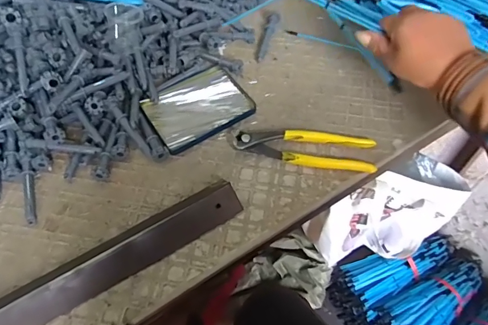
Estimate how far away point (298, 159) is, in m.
0.483
